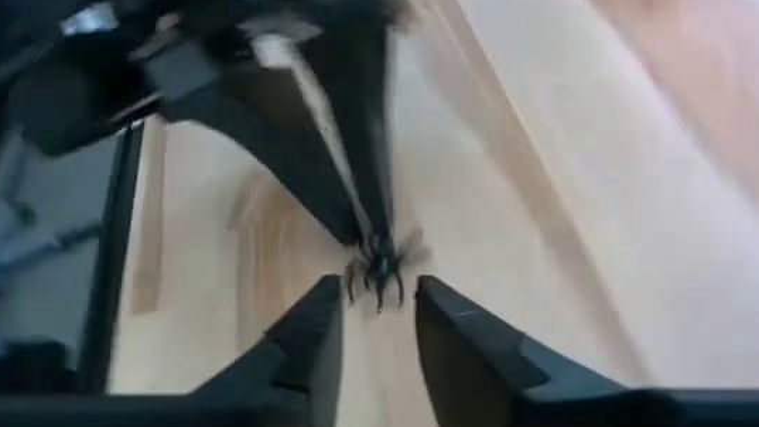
The spider seen at (380, 260) closer than 100 mm to the fingertips?
(A) Yes (B) No
Answer:
(A)
